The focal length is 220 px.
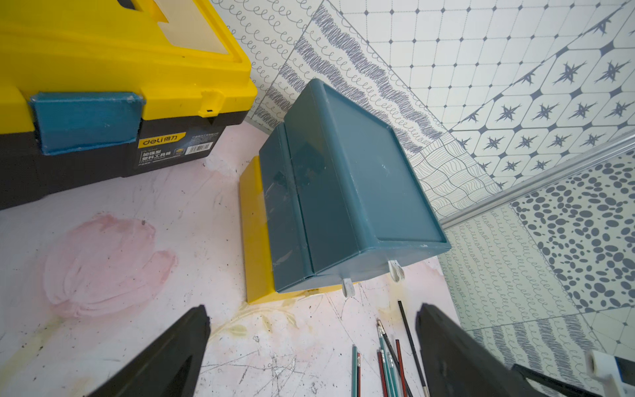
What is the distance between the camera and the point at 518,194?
0.733m

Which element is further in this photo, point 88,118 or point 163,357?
point 88,118

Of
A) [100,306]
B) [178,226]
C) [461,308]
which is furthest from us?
[461,308]

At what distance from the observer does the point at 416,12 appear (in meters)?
0.388

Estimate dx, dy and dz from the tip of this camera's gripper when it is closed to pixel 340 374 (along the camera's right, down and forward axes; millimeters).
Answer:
(43, 221, 262)

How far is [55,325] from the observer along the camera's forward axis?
0.670 feet

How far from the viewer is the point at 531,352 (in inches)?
23.48

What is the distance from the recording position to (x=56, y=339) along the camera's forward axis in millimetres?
201

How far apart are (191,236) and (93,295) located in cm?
11.0

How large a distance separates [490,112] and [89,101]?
71.1 cm

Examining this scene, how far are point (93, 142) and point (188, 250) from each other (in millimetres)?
159

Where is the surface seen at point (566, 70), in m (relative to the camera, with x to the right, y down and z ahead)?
(0.532, -0.240, 0.466)

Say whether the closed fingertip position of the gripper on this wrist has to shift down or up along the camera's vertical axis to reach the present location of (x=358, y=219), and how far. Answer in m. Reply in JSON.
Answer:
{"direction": "up", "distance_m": 0.028}

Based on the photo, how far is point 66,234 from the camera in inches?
9.29

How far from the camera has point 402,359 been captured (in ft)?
1.501

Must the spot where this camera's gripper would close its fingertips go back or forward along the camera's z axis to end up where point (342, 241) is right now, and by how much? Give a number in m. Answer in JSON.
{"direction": "forward", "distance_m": 0.114}

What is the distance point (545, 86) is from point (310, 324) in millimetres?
679

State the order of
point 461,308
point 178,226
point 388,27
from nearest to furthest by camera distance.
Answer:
1. point 178,226
2. point 388,27
3. point 461,308

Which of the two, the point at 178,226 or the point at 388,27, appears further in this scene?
the point at 388,27

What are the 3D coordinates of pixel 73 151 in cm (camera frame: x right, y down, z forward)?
(-20.3, -3.3, 18.9)

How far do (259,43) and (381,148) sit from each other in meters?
0.305

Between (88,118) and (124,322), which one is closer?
(88,118)

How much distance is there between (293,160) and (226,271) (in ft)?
0.586

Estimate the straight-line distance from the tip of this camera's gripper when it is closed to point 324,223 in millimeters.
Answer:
139

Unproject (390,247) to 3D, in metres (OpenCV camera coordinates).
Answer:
(0.068, 0.045, 0.197)

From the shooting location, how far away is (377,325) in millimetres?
460

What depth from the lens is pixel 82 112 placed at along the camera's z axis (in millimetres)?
167
